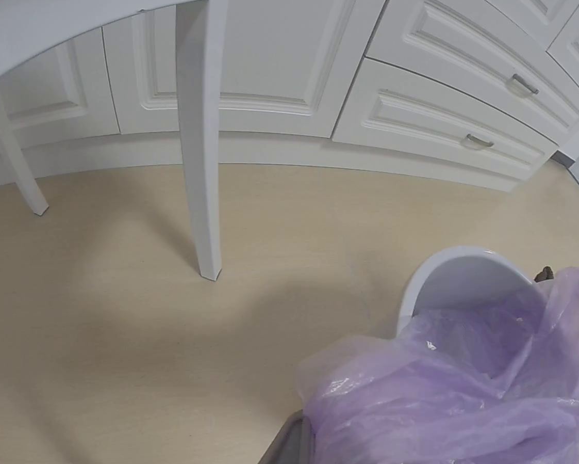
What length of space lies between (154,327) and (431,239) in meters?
0.571

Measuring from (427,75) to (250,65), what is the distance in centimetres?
32.4

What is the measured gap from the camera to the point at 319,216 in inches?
20.81

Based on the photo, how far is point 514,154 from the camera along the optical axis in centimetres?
64.8

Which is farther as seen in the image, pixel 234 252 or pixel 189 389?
pixel 234 252

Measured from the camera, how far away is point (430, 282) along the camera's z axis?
211mm

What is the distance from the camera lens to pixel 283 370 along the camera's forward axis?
0.334m

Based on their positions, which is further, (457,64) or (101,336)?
(457,64)

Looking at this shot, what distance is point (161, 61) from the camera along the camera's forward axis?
364mm

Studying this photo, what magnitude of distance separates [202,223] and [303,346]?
219 mm

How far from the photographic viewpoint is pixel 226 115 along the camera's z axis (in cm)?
46.7

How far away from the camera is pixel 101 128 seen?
0.420 metres

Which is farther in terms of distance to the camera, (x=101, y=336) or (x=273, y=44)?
(x=273, y=44)

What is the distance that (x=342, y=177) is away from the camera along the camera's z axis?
621 mm

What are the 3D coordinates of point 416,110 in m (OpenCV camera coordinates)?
(0.258, -0.265, 0.512)

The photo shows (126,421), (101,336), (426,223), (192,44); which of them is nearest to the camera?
(192,44)

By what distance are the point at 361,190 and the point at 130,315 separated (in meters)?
0.517

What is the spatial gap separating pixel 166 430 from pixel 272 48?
553 millimetres

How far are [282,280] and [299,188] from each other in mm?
223

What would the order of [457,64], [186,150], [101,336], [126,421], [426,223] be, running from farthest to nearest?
[426,223]
[457,64]
[101,336]
[126,421]
[186,150]

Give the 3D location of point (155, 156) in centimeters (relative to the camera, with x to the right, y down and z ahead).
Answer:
(-26.6, -15.6, 51.0)

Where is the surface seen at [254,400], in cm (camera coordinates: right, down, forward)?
(-5.0, 21.5, 30.3)

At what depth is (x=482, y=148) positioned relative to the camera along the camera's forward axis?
621 mm
